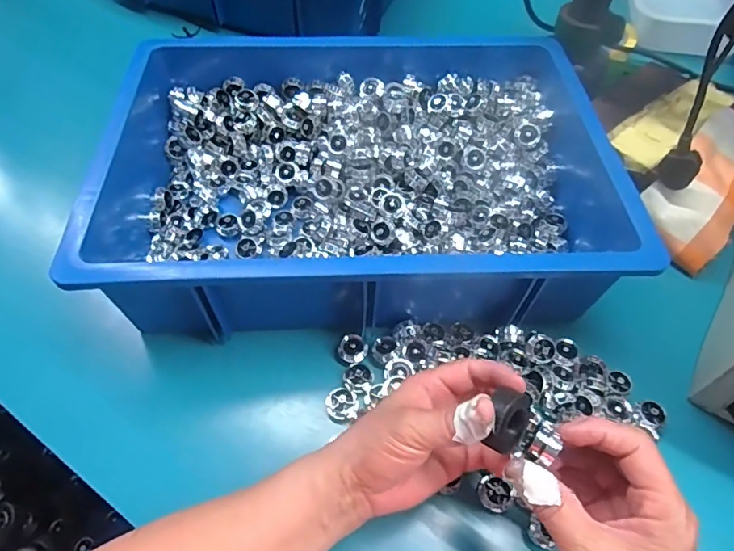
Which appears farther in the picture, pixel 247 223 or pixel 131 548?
pixel 247 223

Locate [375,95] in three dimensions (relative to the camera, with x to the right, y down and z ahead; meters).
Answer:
(0.009, -0.196, 0.530)

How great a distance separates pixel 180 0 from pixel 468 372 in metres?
0.701

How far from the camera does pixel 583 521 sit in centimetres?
25.8

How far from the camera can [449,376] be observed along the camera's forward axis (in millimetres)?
332

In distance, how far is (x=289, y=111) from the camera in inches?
21.21

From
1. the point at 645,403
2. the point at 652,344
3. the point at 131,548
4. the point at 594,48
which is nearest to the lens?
the point at 131,548

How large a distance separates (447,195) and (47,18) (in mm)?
823

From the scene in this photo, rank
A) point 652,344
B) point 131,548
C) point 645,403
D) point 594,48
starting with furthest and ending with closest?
point 594,48, point 652,344, point 645,403, point 131,548

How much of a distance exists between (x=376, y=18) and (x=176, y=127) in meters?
0.366

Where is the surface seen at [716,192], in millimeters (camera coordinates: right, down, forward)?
(347, -82, 484)

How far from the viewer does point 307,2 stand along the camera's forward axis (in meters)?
0.648

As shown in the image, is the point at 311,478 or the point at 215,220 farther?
the point at 215,220

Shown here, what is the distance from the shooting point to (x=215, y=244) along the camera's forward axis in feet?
1.570

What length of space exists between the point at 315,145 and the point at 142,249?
20.6 centimetres

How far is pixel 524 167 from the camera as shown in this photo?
0.510 metres

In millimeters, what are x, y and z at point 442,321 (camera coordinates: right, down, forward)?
(68, 42, 444)

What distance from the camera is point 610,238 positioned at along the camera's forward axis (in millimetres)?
454

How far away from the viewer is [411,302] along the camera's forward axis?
0.438 meters

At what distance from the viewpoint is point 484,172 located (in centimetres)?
52.0

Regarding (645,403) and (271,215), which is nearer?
(645,403)

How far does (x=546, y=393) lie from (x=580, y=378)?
0.121ft

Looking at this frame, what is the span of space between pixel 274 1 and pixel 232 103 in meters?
0.222
